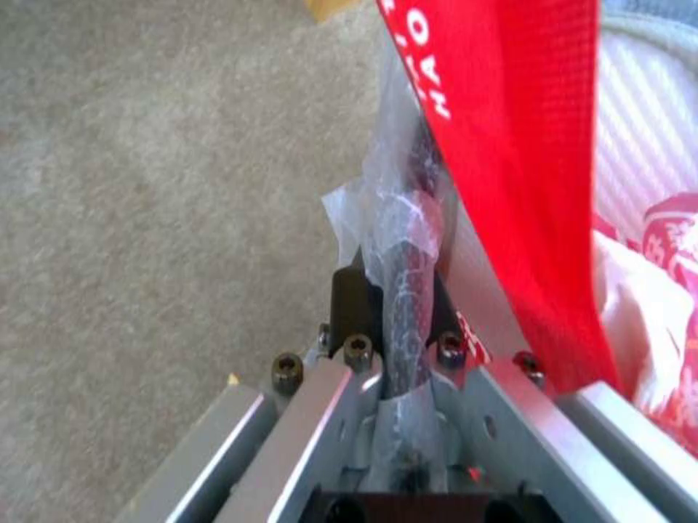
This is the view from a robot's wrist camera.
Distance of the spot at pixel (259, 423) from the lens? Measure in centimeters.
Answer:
Roughly 7.9 cm.
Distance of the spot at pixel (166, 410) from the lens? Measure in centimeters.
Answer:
Roughly 34.9 cm.
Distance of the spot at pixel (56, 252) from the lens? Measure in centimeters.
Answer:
Roughly 35.0 cm.
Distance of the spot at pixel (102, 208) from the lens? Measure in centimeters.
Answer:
Roughly 37.5 cm.
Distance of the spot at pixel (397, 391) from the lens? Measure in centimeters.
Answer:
Roughly 10.0 cm.
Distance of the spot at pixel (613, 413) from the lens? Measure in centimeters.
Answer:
Roughly 7.5 cm.
